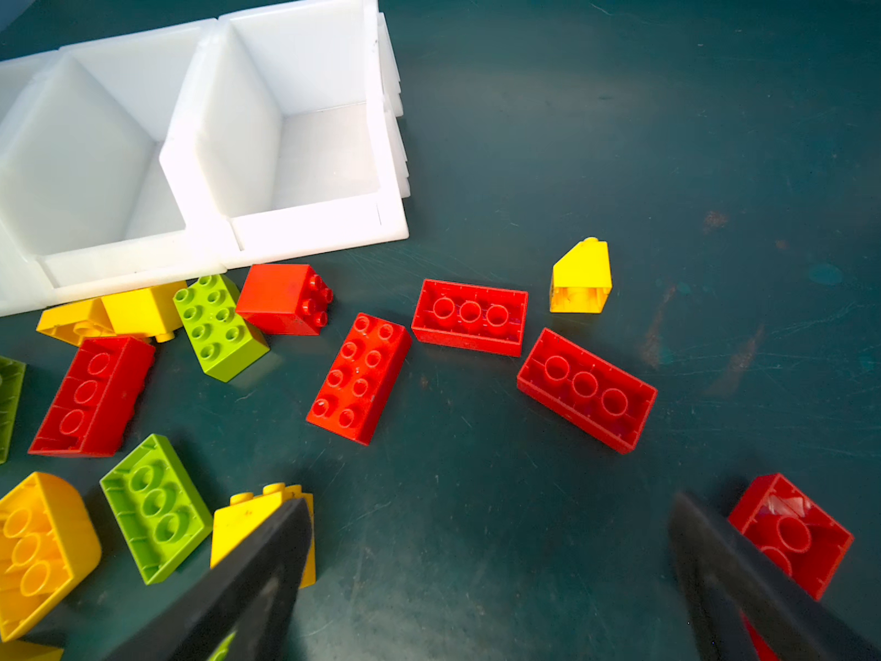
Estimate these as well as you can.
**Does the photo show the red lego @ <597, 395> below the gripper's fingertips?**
no

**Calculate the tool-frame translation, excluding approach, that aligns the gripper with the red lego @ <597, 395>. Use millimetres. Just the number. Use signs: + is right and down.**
66, 40

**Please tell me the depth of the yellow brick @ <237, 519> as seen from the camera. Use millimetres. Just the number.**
172

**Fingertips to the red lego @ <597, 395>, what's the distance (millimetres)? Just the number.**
121

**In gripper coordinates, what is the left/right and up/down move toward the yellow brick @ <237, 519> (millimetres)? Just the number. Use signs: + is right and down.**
-109, 73

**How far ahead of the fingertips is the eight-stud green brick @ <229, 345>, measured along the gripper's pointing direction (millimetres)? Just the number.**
132

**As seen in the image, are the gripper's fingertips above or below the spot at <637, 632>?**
above

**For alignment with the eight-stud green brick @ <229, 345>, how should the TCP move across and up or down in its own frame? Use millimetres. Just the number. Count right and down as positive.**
-148, 34

